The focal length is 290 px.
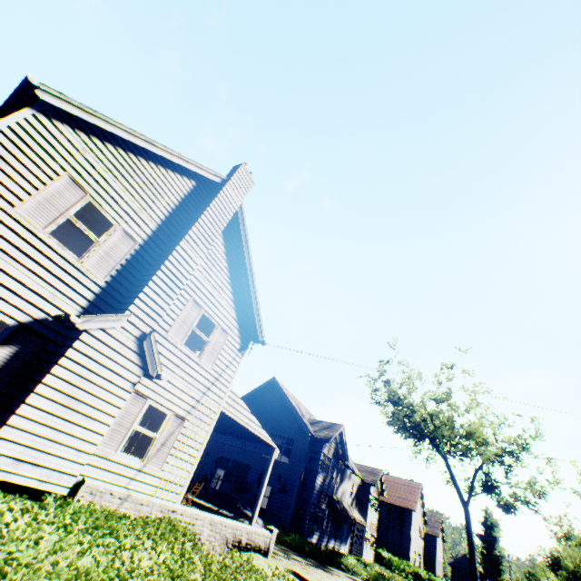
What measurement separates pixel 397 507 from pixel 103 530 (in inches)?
1850

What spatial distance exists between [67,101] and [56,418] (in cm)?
756

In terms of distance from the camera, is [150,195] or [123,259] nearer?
[123,259]

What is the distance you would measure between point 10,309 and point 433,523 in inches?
3199

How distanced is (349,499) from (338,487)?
4.04 metres

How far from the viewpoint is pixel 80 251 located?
1073cm

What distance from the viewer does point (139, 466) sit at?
28.1 ft

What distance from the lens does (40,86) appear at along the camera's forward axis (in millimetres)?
6684

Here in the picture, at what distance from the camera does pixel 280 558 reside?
13578 millimetres

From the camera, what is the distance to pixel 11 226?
256 inches

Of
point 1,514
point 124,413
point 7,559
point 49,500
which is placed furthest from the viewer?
point 124,413

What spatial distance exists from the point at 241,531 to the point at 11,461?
931 cm

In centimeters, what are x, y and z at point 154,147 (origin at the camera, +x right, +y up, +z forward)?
(-433, 456, 926)

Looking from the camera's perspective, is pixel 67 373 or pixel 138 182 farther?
pixel 138 182

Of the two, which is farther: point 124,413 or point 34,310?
point 124,413

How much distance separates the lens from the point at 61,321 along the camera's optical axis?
6.93 m

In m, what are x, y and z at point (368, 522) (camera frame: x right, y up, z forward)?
(8.47, -25.31, 31.70)

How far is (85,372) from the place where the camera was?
23.0ft

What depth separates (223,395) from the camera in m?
11.6

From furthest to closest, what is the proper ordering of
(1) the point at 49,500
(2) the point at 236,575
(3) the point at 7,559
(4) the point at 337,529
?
(4) the point at 337,529 → (2) the point at 236,575 → (1) the point at 49,500 → (3) the point at 7,559

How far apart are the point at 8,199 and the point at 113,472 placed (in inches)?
288

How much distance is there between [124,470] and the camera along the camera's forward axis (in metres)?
8.20

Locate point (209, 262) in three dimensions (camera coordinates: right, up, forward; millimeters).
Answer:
(-3199, 1090, 11438)
